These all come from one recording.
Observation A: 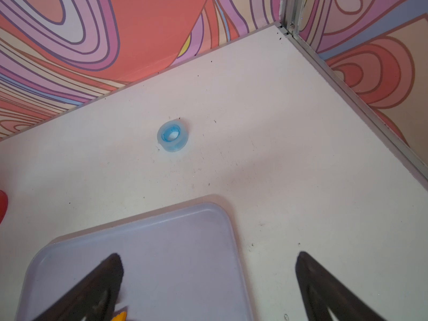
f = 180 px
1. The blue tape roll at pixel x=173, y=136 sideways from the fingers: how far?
Left by 7.3 cm.
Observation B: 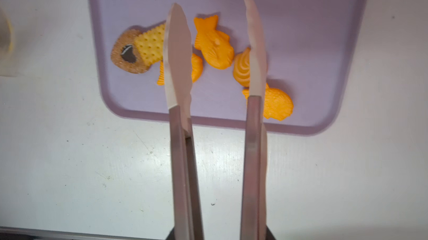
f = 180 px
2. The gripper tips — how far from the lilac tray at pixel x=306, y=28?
About 22.0 cm.
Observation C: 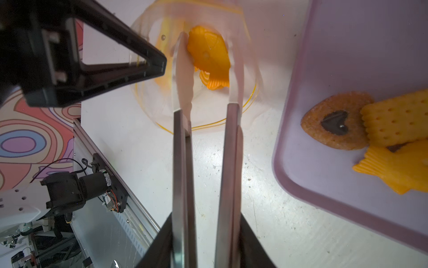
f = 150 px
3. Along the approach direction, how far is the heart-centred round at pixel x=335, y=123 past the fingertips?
About 7.3 cm.
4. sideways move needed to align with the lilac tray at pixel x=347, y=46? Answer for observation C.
Right by 13.1 cm.
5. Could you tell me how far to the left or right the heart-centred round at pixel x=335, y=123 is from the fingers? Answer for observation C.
Right by 12.3 cm.
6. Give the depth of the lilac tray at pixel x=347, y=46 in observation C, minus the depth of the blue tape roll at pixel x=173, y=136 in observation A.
-19.3 cm.
